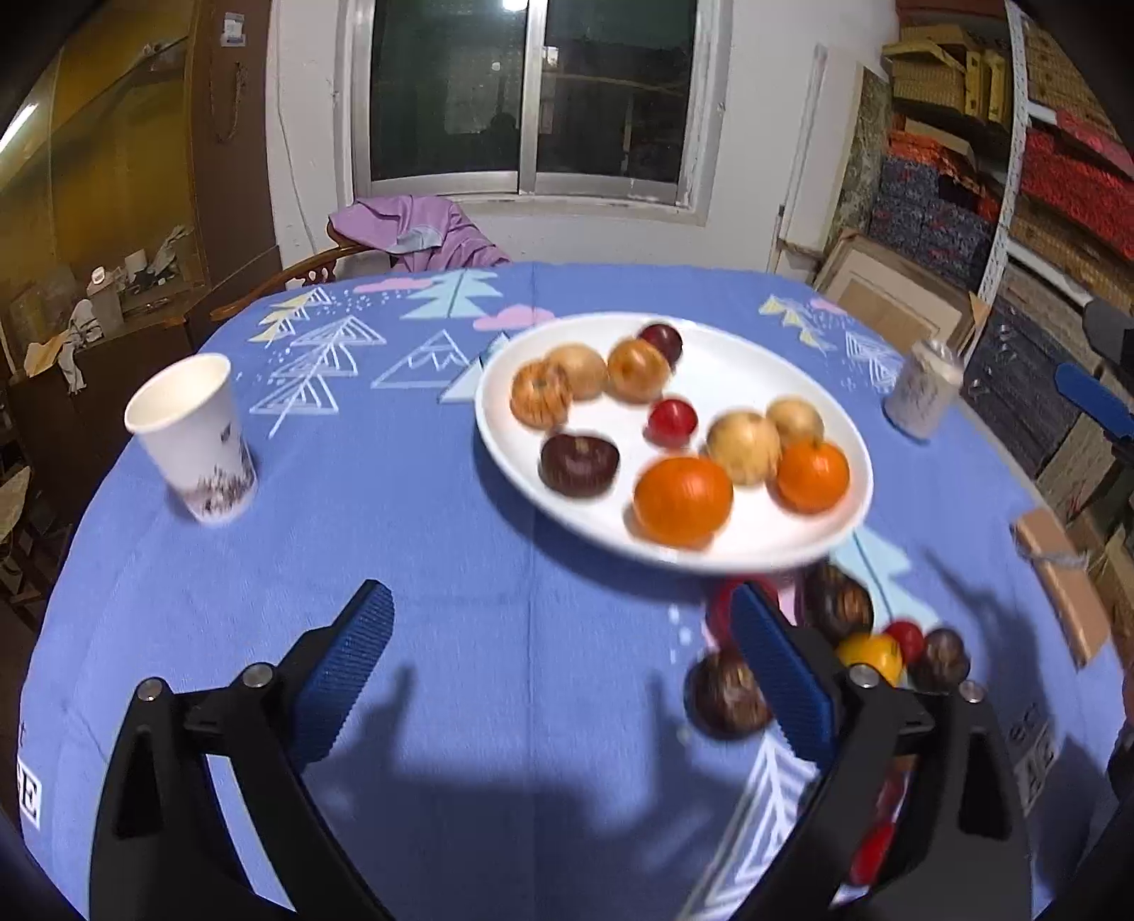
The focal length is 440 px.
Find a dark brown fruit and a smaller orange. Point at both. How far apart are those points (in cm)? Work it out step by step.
Dark brown fruit: at (576, 465), depth: about 22.0 cm
Smaller orange: at (813, 477), depth: about 20.9 cm
Difference in the image plane: about 13.0 cm
Depth difference = 22.0 - 20.9 = 1.1 cm
Straight-line distance = sqrt(difference in the image plane^2 + depth difference^2) = sqrt(13.0^2 + 1.1^2) = 13.0 cm
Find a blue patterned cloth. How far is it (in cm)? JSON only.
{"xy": [517, 762], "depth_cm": 13.8}
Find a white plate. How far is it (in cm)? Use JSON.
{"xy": [722, 372], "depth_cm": 33.8}
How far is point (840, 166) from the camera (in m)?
1.021
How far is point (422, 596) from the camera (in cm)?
18.9
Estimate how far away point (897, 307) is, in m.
0.968
